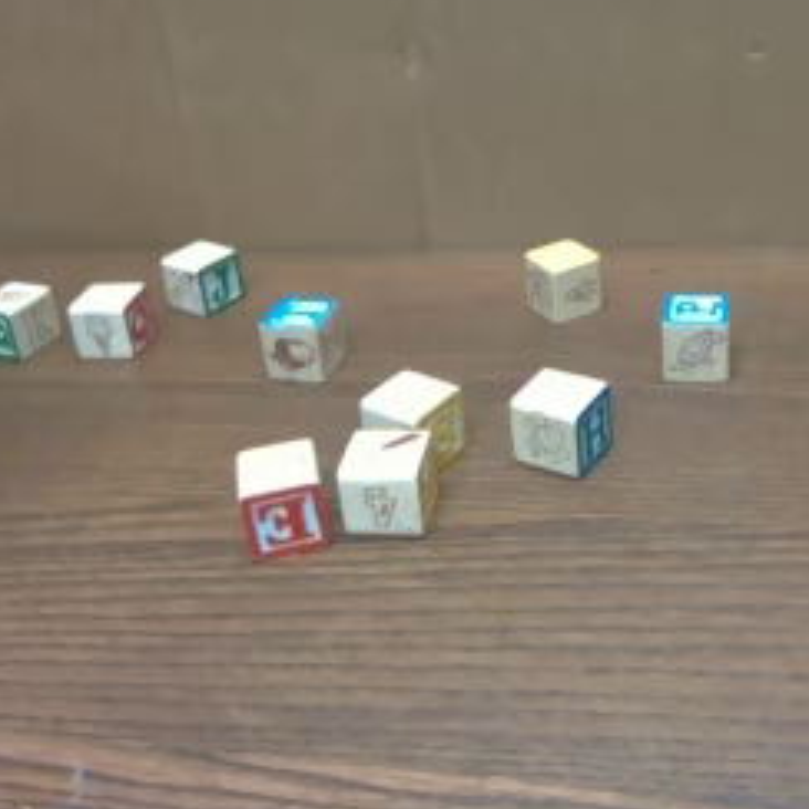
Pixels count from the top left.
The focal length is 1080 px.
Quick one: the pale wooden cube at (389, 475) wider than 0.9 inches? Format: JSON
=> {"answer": true}
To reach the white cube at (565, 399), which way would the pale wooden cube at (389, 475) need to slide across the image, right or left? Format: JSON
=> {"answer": "right"}
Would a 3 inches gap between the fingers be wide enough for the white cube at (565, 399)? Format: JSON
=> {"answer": true}
